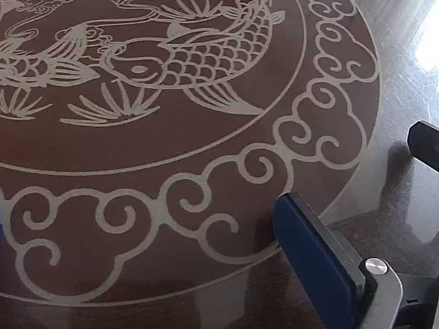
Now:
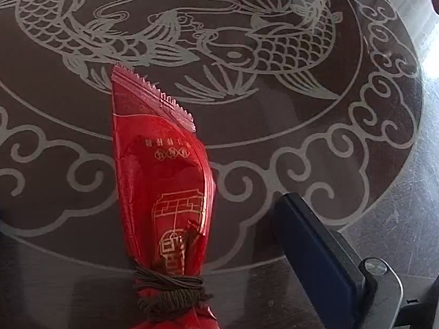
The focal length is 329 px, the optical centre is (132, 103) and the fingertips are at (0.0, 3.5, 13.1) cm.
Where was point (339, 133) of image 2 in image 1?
[256, 154]
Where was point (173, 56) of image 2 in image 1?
[72, 75]
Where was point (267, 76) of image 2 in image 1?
[174, 92]
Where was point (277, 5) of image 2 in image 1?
[204, 8]
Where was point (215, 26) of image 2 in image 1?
[125, 38]
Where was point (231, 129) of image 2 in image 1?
[122, 152]
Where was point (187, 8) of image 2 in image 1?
[100, 21]
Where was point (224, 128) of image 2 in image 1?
[113, 151]
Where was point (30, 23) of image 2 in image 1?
out of view
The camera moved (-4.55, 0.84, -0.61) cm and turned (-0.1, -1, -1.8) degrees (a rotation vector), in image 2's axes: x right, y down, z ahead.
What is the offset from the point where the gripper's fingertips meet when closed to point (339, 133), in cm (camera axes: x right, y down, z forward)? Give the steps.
Same point in image 1: (256, 154)
Lens distortion: too large to triangulate
Depth ~ 13.3 cm
Right of the camera ~ 9.8 cm
Down from the camera ~ 1.4 cm
Offset = (right, down, depth) - fingertips = (9.8, 1.4, 13.3) - (0.0, 3.5, 13.1) = (9.8, -2.1, 0.2) cm
Between the fingers? no
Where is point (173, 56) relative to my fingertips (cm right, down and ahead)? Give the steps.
Same point in image 1: (72, 75)
Lens distortion: small
Corrected for the turn = (72, 75) rotated by (0.1, 1, 1.8) degrees = (79, 73)
Disparity in x = 79 - 173 = -94 px
Pixels from centre = 79 - 132 = -53 px
Depth = (focal length * move right - pixels from centre * move ahead) / disparity = (329 * (-4.55) - (-53) * (-0.61)) / (-94) = (-1496.95 - 32.33) / (-94) = -1529.28 / (-94) = 16.3 cm
Right of the camera = (x - centre x) * depth / focal length = (173 - 132) * 16.3 / 329 = 2.0 cm
Down from the camera = (y - centre y) * depth / focal length = (56 - 103) * 16.3 / 329 = -2.3 cm
Offset = (right, down, depth) - fingertips = (2.0, -2.3, 16.3) - (0.0, 3.5, 13.1) = (2.0, -5.8, 3.2) cm
Between the fingers? no
